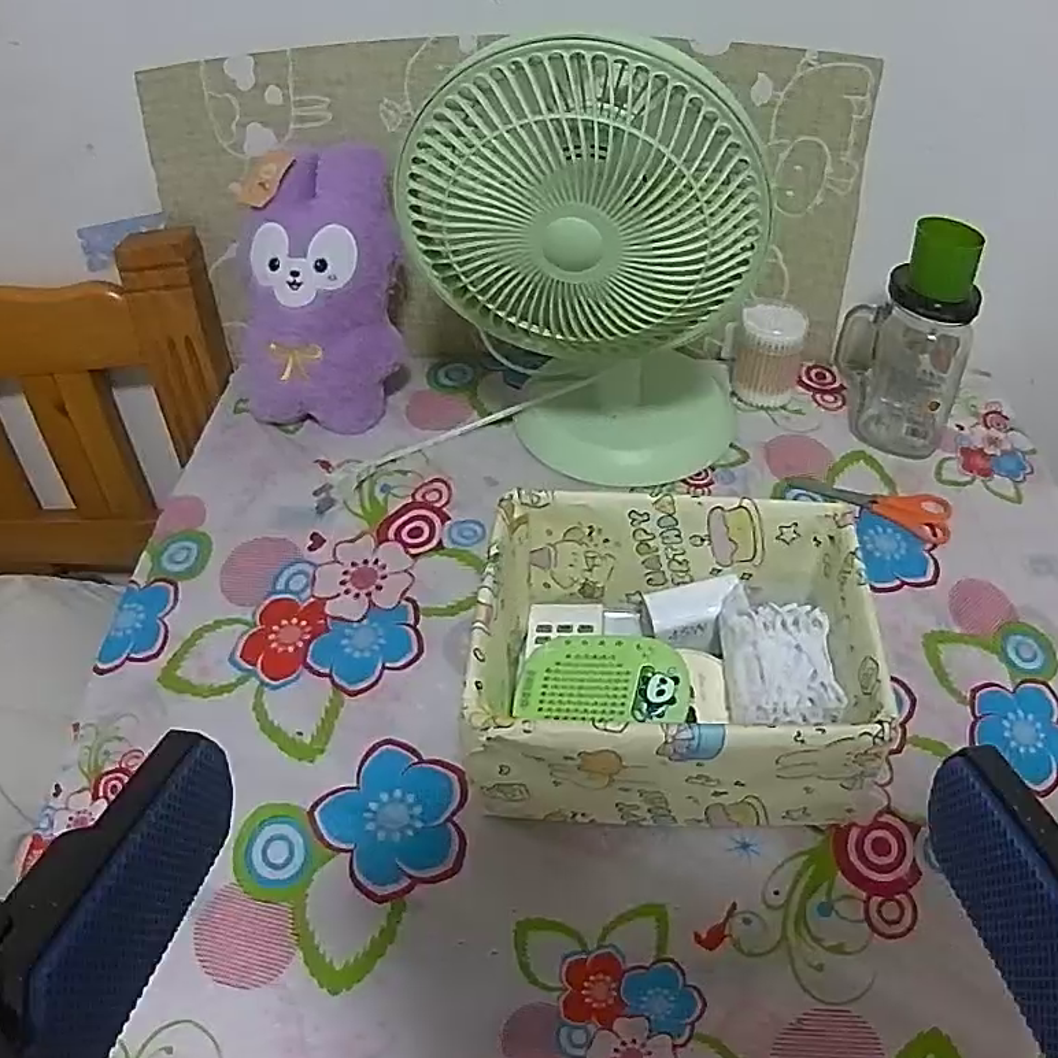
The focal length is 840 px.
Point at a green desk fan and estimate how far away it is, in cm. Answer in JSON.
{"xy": [583, 192], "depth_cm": 42.1}
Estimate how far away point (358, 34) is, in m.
0.55
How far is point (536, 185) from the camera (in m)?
0.42
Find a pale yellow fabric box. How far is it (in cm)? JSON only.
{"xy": [561, 544], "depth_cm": 48.1}
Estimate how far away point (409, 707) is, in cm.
47.1
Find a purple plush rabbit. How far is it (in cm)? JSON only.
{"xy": [325, 347], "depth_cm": 61.5}
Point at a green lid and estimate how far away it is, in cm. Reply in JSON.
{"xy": [949, 247], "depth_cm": 52.8}
